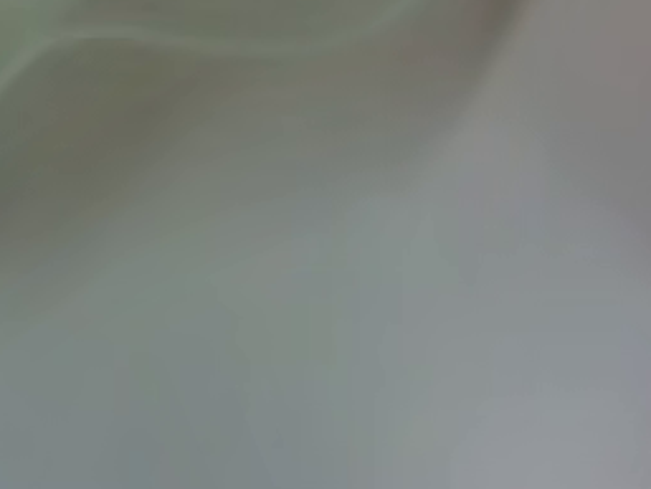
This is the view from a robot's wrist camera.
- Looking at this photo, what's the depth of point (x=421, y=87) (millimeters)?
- 236 mm.
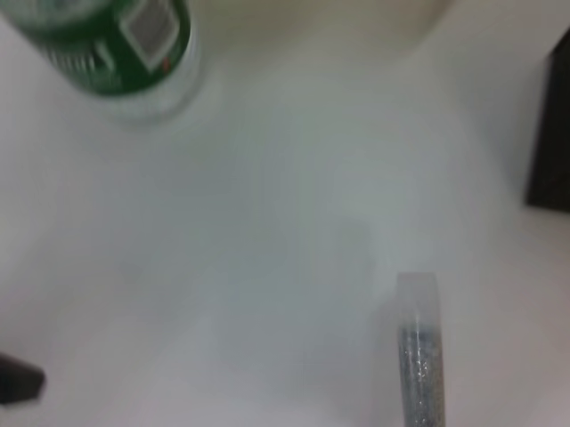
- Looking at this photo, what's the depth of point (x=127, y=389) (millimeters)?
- 241 mm.
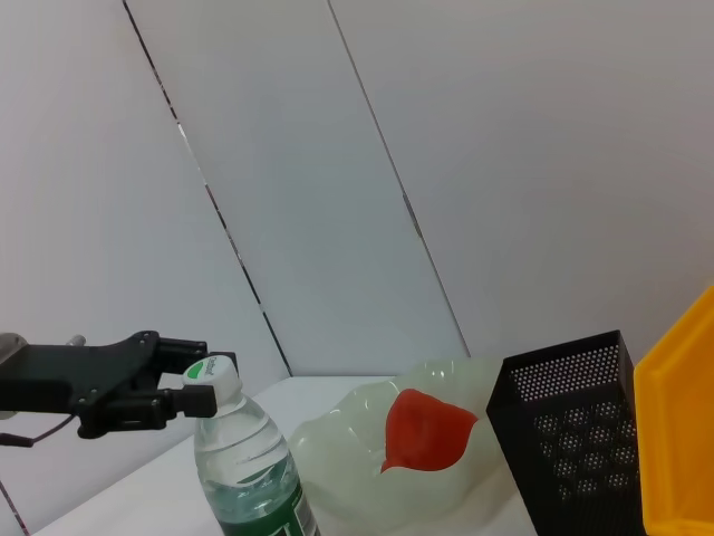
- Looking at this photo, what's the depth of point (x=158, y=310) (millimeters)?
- 930 mm.
